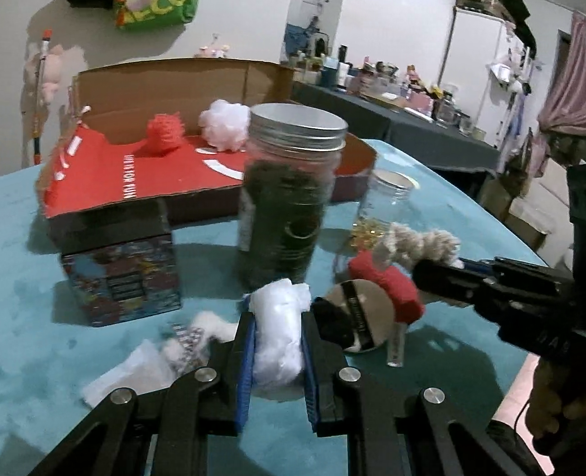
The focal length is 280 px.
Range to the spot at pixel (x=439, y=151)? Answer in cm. 105.7 centimetres, roughly.
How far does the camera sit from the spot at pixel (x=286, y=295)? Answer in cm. Around 11.1 centimetres.
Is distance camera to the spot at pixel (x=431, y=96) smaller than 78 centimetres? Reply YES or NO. NO
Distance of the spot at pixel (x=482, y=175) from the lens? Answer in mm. Somewhere near 1507 millimetres.
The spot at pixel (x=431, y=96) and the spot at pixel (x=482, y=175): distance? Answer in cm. roughly 61.3 centimetres
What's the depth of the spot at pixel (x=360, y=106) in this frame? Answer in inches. That's 36.6 inches.
